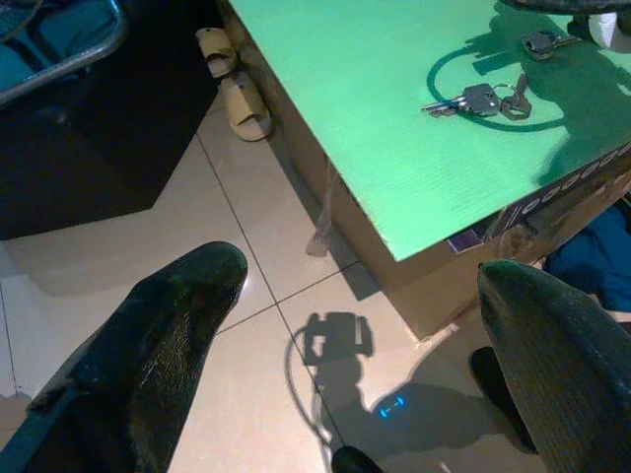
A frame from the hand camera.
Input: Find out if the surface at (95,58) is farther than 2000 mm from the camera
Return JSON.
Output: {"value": false}
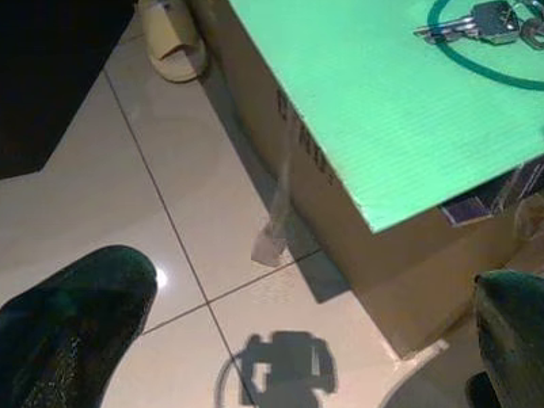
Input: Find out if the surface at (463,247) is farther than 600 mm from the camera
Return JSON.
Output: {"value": false}
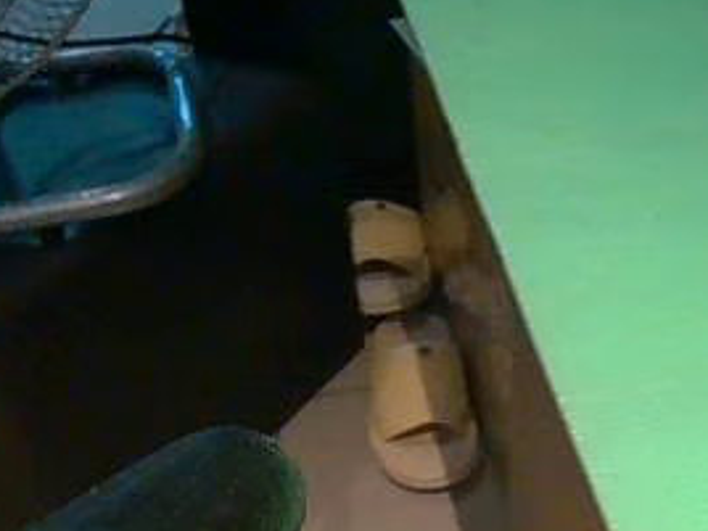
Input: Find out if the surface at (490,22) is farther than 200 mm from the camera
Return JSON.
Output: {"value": true}
